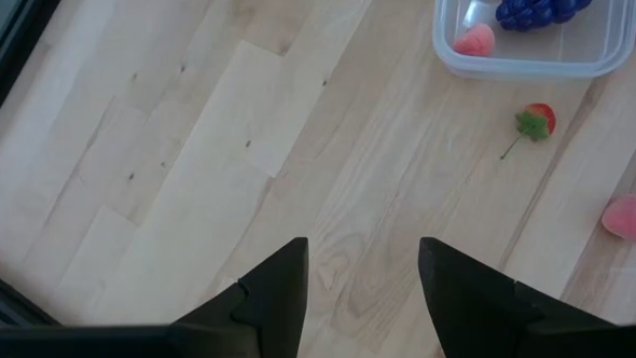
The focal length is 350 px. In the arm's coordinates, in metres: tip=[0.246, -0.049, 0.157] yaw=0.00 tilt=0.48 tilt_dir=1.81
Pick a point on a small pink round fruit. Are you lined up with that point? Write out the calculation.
Small pink round fruit: at (632, 219)
Where the gripper would land: (376, 244)
Error right in the picture ~ 0.171 m
Error up in the picture ~ 0.016 m
Picture right, in the arm's axes = (cos(yaw), sin(yaw)) = (cos(0.00), sin(0.00)) = (1.000, 0.000)
Picture up, in the arm's axes = (-sin(yaw), cos(yaw)) = (0.000, 1.000)
Move = error right * picture right + error up * picture up = 0.171 * (1.000, 0.000) + 0.016 * (0.000, 1.000) = (0.171, 0.016) m
New position = tip + move = (0.246, -0.049) + (0.171, 0.016) = (0.417, -0.033) m
Distance to move = sqrt(0.171**2 + 0.016**2) = 0.172 m
Lined up (within 0.02 m)? 0.172 >= 0.02, so no
